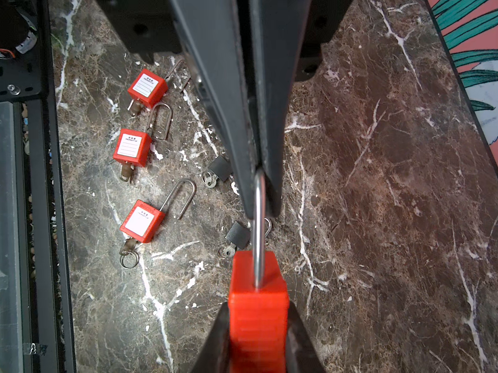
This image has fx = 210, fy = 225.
Where should a robot be, left or right of the red padlock @ column 140, row 226, to push it away from the side edge of the picture it's nearest?
A: right B: left
B
If this photo were rotated 90 degrees counterclockwise, would the red padlock @ column 140, row 226 be below or above the small black padlock @ column 219, row 168?
A: above B: below
B
